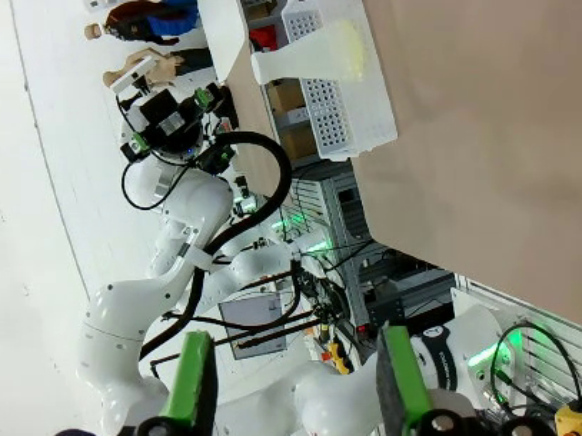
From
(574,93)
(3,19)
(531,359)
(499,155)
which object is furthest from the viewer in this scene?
(3,19)

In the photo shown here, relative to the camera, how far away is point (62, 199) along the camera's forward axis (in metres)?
3.876

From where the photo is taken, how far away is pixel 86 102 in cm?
391.4

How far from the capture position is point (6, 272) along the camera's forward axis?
3748 mm

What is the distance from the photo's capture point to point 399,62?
69.7 cm

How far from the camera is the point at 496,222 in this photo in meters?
0.580

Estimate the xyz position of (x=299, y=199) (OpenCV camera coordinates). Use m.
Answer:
(0.037, -0.081, 2.254)

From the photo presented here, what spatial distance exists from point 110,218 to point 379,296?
2604mm

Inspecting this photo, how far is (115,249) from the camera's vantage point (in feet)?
13.199

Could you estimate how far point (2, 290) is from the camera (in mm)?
3740

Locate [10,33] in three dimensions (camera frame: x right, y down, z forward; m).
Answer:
(-2.305, -1.535, 3.681)

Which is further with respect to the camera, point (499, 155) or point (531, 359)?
point (531, 359)

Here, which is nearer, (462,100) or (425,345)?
(462,100)

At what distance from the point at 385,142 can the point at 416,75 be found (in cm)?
13.5

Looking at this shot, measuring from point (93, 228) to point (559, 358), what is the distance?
3.810m

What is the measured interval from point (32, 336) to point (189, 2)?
290.4 centimetres

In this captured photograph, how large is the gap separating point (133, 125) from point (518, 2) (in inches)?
21.49

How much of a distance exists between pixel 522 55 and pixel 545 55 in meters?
0.035

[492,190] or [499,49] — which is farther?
[492,190]

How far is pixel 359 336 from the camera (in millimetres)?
1988

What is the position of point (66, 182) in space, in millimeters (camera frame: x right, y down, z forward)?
(-1790, -289, 3886)

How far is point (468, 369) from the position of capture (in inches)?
32.71

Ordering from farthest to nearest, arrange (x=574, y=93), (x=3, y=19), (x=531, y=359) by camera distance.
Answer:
1. (x=3, y=19)
2. (x=531, y=359)
3. (x=574, y=93)
